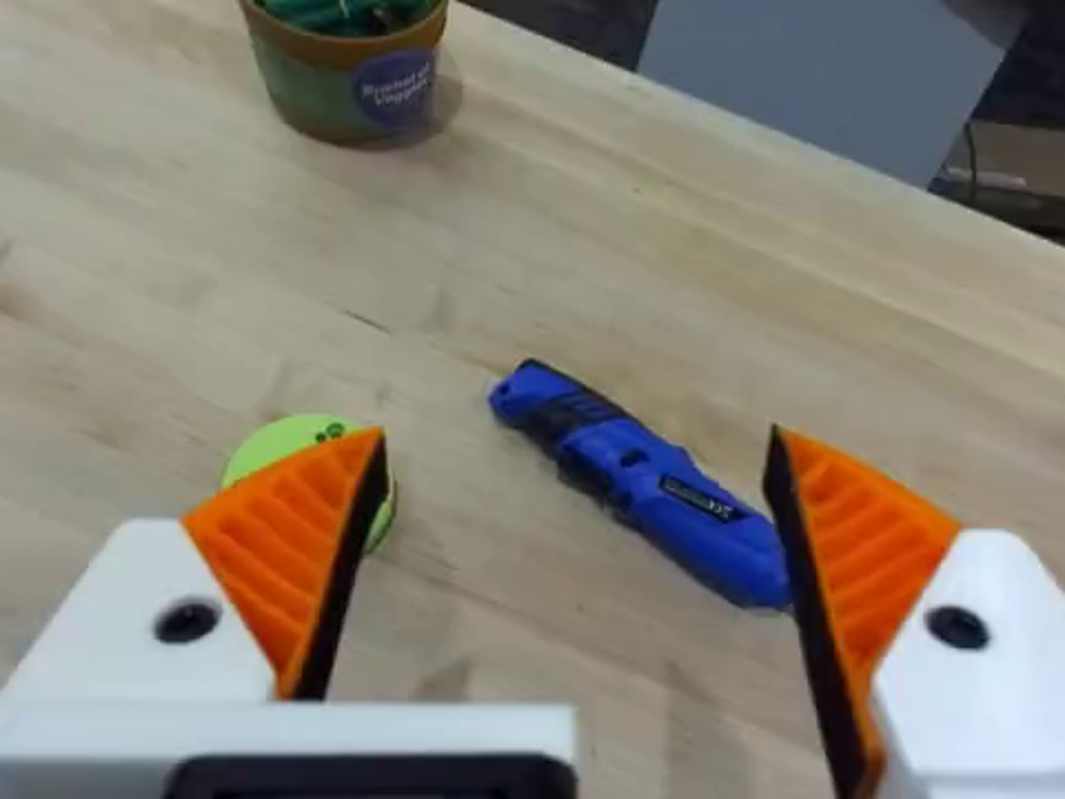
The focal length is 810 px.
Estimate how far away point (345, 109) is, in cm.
55.0
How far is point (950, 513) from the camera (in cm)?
52.2
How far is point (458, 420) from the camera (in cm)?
49.4
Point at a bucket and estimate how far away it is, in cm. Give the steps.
Pixel: (351, 85)
Opposite edges: (260, 72), (435, 72)
Size in the image = 435 - 260 = 175 px
Physical size ≈ 11.6 cm
Distance from the camera = focal length * physical size / size in the image = 810 * 11.6 / 175 = 53.7 cm
